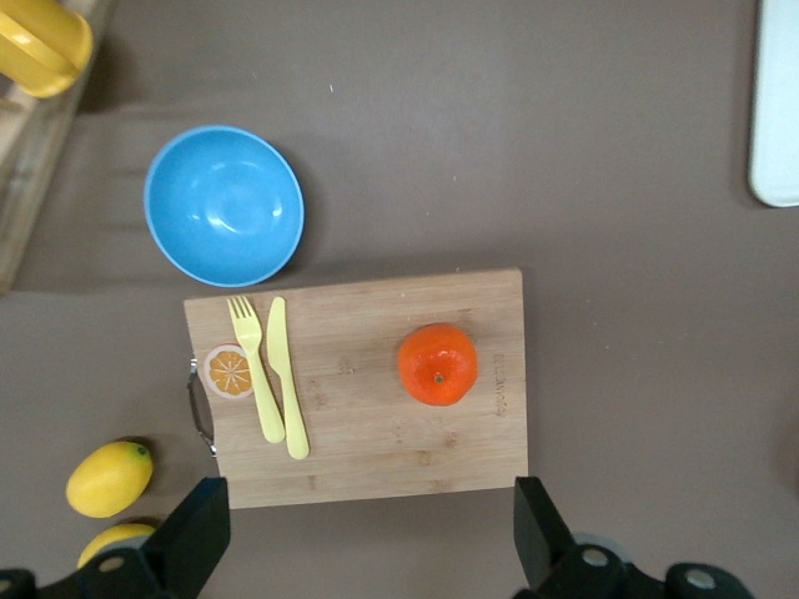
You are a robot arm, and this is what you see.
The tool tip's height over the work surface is 324mm.
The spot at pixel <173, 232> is 38mm above the work surface.
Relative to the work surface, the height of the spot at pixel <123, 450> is 31mm.
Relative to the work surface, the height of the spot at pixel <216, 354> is 16mm.
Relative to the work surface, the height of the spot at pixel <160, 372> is 0mm.
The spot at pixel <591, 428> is 0mm above the work surface.
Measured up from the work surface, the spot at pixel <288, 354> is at 15mm.
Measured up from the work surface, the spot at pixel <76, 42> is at 67mm.
